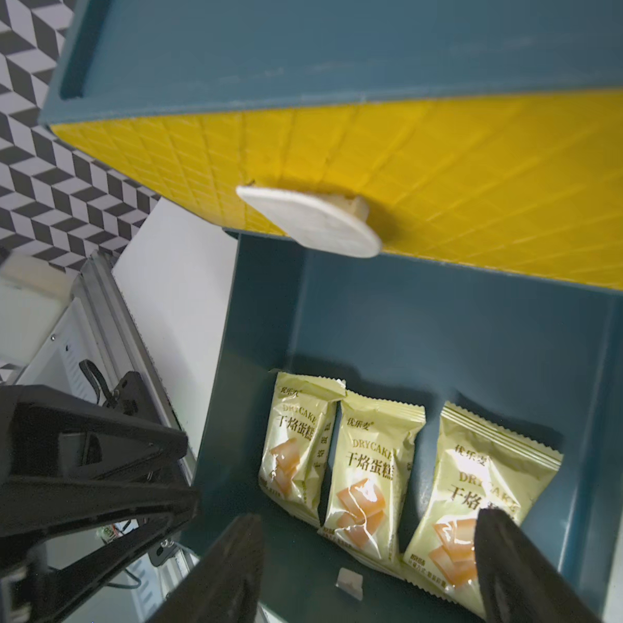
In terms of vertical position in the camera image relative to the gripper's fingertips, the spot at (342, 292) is further up.
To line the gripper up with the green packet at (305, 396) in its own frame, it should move 2.0 cm to the left and 5.3 cm down.
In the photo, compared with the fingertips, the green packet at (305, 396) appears higher.
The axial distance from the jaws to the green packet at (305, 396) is 11.6 cm.
